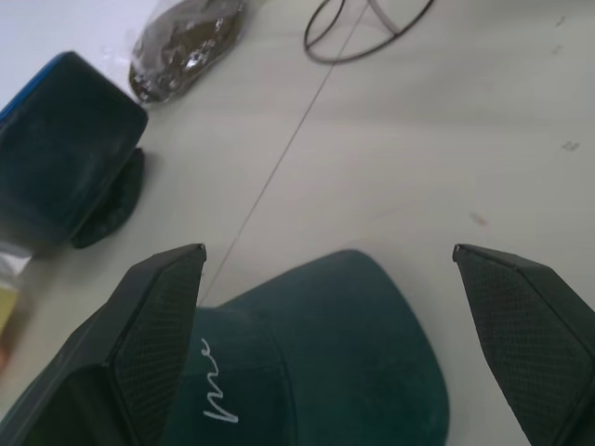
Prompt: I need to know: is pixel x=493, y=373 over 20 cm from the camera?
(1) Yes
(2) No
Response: 2

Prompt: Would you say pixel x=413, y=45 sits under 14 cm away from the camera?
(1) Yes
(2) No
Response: 2

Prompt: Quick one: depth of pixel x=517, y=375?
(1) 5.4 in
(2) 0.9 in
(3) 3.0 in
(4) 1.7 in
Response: 3

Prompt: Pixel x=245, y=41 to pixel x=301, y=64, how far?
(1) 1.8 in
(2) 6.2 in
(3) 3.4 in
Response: 2

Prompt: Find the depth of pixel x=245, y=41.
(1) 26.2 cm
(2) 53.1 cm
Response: 2

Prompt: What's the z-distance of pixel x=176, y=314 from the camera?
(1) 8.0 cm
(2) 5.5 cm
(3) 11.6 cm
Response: 1

